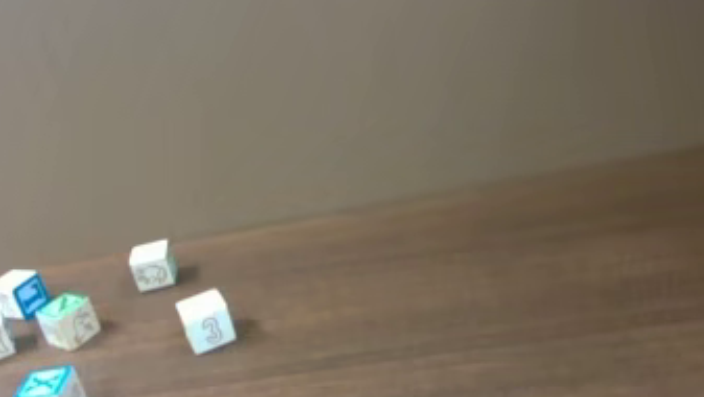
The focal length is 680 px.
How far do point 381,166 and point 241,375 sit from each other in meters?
0.259

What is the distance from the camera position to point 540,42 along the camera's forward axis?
0.582 m

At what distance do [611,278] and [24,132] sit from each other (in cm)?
49.3

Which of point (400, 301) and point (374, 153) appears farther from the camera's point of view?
point (374, 153)

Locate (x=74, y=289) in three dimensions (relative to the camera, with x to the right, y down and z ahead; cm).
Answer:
(-24.0, 7.9, 57.7)

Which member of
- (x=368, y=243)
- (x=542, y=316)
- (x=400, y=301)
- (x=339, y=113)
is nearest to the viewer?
(x=542, y=316)

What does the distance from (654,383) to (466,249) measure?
190mm

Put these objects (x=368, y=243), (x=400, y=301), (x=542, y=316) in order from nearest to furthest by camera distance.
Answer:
1. (x=542, y=316)
2. (x=400, y=301)
3. (x=368, y=243)

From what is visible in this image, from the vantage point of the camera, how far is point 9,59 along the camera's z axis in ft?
1.853

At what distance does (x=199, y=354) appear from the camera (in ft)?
1.488

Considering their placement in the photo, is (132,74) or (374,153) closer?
(132,74)

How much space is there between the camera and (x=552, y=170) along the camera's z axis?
2.052 ft

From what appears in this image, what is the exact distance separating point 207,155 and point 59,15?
0.165 meters

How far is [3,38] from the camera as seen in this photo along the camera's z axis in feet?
1.833

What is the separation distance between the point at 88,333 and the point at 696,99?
0.548 m

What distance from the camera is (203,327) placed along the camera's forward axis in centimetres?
45.0

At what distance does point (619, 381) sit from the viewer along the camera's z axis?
0.356 m

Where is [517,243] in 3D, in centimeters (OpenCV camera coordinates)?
(12.4, 3.4, 51.1)

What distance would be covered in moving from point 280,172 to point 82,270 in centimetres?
20.2

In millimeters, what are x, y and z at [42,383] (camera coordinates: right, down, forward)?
(-188, 112, 402)

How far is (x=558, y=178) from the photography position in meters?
0.604

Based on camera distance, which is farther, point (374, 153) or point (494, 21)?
point (374, 153)

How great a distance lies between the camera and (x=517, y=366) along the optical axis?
1.252 feet
